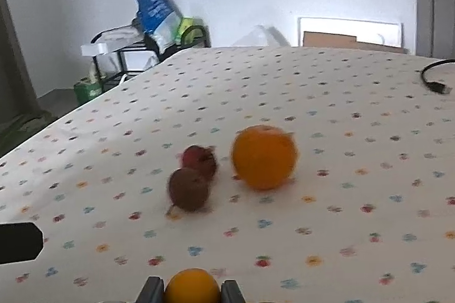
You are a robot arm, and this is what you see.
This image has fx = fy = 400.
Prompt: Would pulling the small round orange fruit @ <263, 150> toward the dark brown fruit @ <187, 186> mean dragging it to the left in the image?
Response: yes

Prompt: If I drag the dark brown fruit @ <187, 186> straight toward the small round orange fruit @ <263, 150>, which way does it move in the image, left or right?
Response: right

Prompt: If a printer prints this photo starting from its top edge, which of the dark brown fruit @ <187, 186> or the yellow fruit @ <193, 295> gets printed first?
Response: the dark brown fruit

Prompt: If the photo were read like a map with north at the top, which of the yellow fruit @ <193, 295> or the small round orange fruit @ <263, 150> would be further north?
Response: the small round orange fruit

